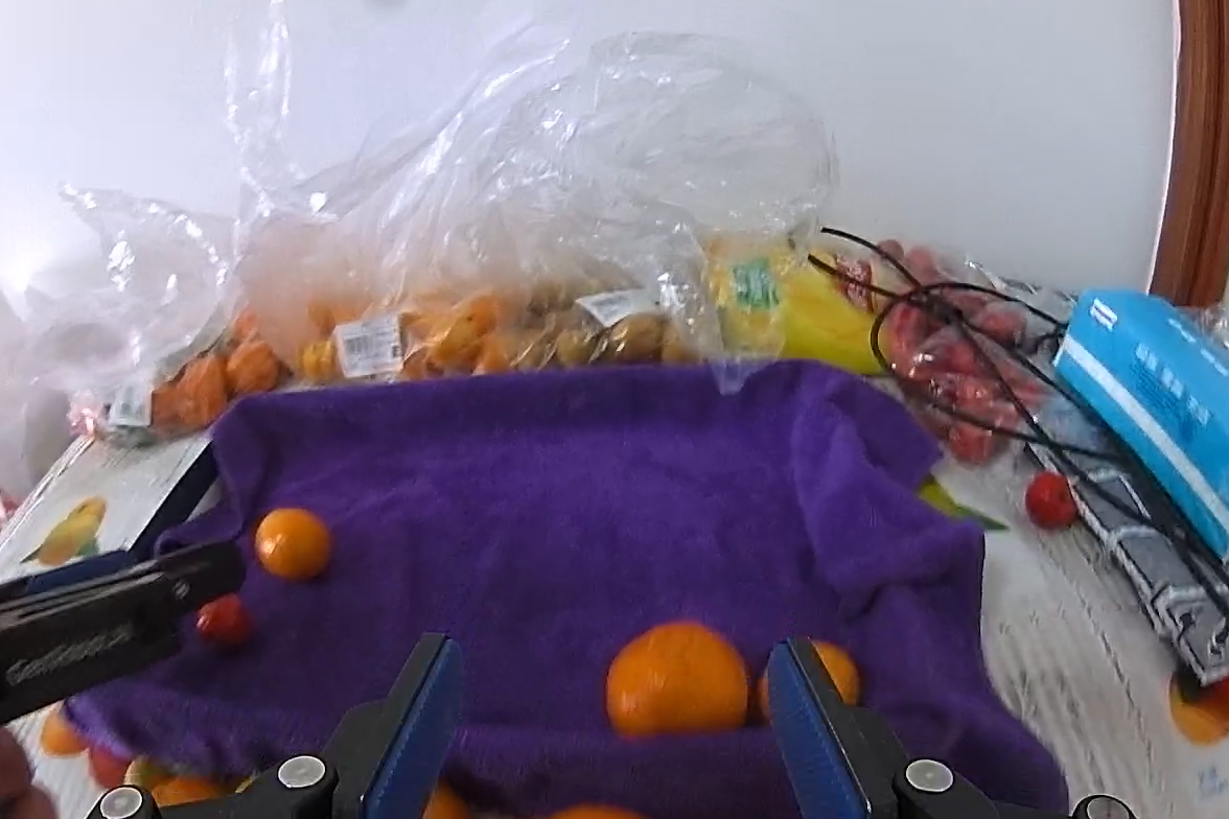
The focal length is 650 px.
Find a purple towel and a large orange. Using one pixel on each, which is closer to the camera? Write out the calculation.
Purple towel: at (530, 515), depth ≈ 28.4 cm
Large orange: at (681, 676), depth ≈ 17.4 cm
Depths: 17.4 < 28.4
Closer to the camera: large orange
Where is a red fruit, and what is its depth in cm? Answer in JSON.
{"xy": [1052, 506], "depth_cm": 24.7}
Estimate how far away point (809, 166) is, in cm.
23.8
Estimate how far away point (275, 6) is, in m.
0.21
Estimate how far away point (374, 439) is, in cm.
33.3
